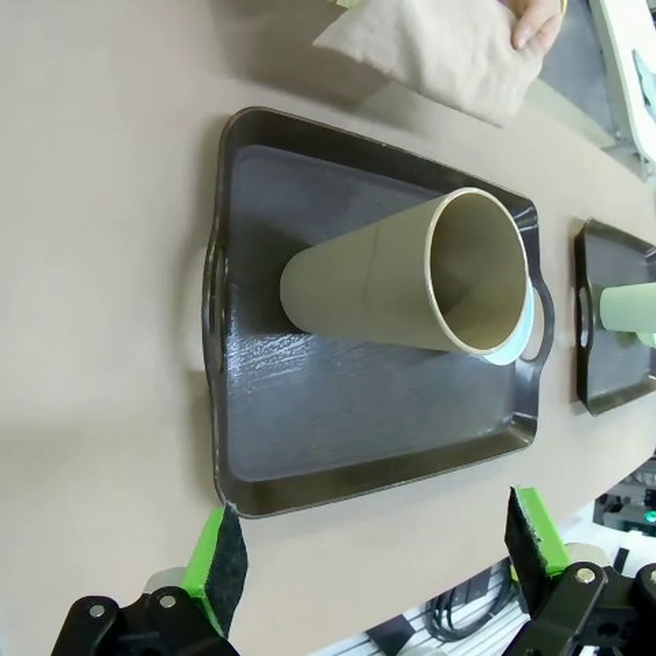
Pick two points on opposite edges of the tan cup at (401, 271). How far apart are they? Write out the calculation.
True span ~ 7.3 cm
Opposite edges: (382, 219), (431, 349)
Span in pixels = sqrt((431 - 382)**2 + (349 - 219)**2) = 139 px
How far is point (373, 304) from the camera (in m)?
0.26
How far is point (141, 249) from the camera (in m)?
0.30
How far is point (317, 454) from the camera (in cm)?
38.2
